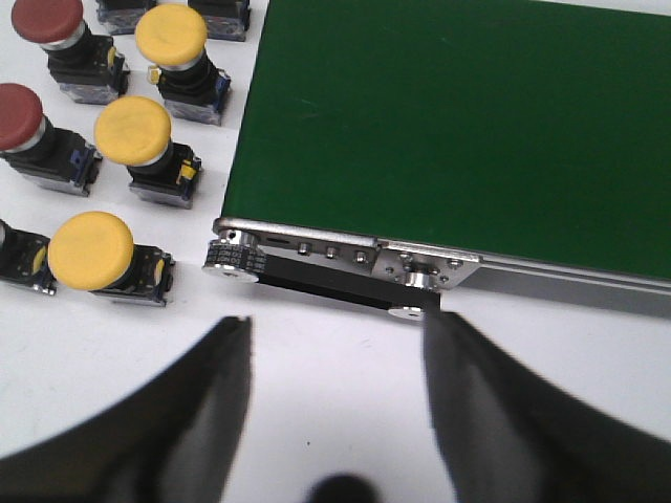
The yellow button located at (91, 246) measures 4 centimetres across.
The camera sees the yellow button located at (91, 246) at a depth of 24 centimetres.
